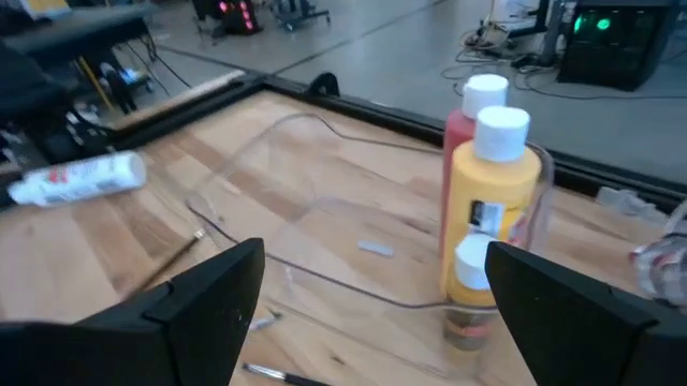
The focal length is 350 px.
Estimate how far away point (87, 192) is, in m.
0.47
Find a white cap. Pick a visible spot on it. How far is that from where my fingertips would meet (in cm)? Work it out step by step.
Where the fingertips would meet: at (377, 254), depth ≈ 10.9 cm
White cap: at (501, 129), depth ≈ 18.4 cm
Forward = object depth - fingertip depth = 18.4 - 10.9 = 7.5 cm
Right of the fingertips ≈ 7.4 cm
Down from the fingertips ≈ -5.3 cm
Distance = √(forward² + right² + down²) = √(7.5² + 7.4² + (-5.3)²) = 11.8 cm
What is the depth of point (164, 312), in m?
0.06
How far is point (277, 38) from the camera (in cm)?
438.8
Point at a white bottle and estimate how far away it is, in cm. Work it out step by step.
Pixel: (111, 173)
Opposite edges: (73, 162), (81, 199)
Size in the image = √((81 - 73)² + (199 - 162)²) = 38 px
Real size ≈ 5.1 cm
Distance from the camera = focal length × real size / size in the image = 350 × 5.1 / 38 = 47.0 cm
